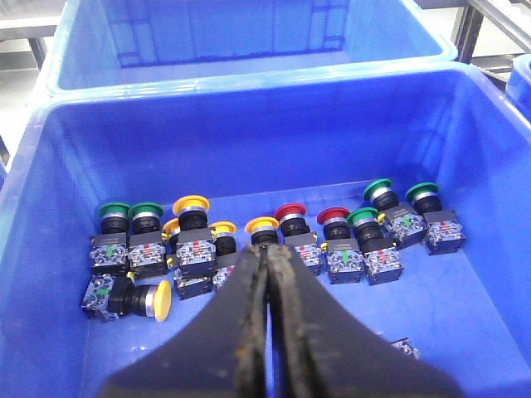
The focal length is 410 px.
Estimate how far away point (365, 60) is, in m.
0.638
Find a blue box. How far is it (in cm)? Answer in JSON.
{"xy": [117, 47], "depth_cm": 65.8}
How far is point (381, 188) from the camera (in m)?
0.471
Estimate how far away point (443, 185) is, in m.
0.470
